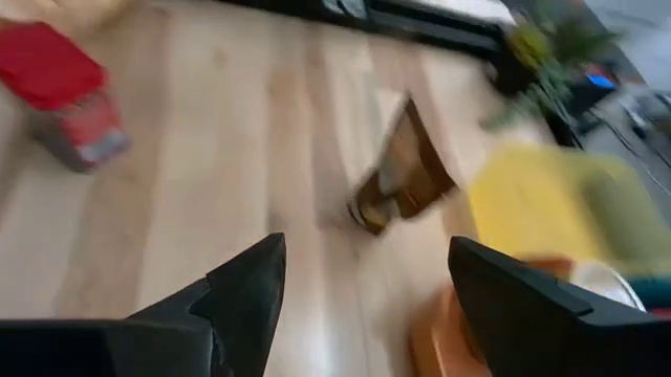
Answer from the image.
tool tip to the red tin at pixel (63, 89) along axis	12 centimeters.
hand lateral shift for the red tin at pixel (63, 89)	Left by 18 centimeters.
the red tin at pixel (63, 89) vertical offset from gripper line, tool frame	Up by 4 centimeters.
